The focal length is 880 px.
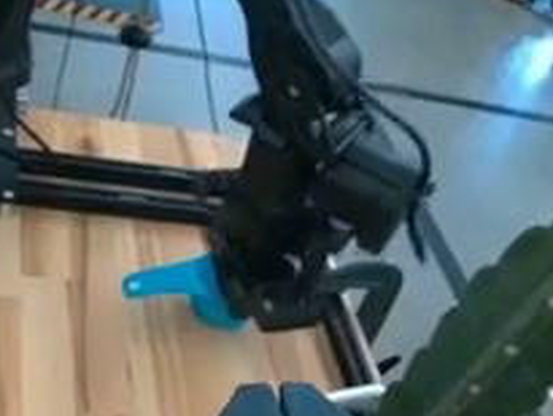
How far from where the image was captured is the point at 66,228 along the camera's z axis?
0.859m

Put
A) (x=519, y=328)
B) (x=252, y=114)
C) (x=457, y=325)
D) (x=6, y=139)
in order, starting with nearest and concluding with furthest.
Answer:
(x=519, y=328) → (x=457, y=325) → (x=252, y=114) → (x=6, y=139)

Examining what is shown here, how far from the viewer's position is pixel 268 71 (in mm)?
636

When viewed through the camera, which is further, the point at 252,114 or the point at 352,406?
the point at 252,114

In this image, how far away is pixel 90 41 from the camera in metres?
3.212

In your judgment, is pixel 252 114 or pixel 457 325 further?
pixel 252 114

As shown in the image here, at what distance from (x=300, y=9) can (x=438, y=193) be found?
8.420ft

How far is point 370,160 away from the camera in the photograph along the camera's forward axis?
25.52 inches

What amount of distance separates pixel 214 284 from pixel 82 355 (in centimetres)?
13.2

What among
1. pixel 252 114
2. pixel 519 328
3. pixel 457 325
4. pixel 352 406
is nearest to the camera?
pixel 519 328

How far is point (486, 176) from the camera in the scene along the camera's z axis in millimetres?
3339

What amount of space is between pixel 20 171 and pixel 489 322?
22.23 inches

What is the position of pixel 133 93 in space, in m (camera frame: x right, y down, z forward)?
(-0.502, -0.395, 3.037)

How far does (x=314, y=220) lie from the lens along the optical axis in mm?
694

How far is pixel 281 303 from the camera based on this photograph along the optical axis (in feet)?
2.296

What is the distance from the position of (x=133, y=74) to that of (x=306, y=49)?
2564 millimetres

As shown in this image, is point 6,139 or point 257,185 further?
point 6,139

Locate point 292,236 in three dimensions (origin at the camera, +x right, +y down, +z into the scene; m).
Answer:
(0.011, 0.023, 0.704)

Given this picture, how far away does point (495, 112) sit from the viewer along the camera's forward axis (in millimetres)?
3841

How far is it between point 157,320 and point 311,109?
0.278 metres

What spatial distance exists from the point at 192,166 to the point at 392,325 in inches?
58.81

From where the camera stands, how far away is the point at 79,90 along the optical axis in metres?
2.919

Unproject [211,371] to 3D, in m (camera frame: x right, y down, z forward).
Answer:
(-0.059, 0.146, 0.771)
